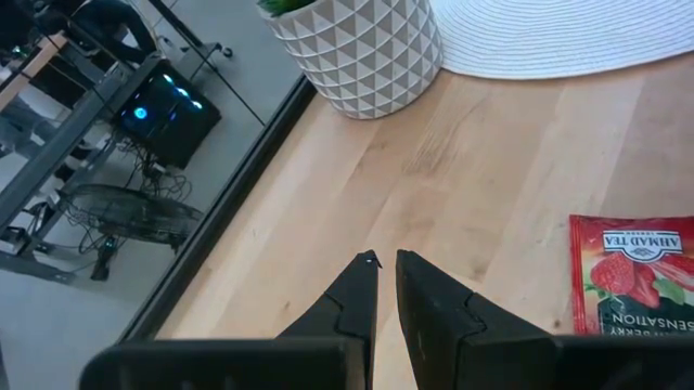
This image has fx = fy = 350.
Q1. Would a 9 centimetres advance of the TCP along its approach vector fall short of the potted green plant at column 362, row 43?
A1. yes

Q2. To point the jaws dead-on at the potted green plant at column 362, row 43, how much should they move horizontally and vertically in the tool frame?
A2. 0.1 centimetres to the left, 7.6 centimetres up

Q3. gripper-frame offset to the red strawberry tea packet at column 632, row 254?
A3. 14.1 centimetres to the right, 3.6 centimetres down, 6.8 centimetres forward

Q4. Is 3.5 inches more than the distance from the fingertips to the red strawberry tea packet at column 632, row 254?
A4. no

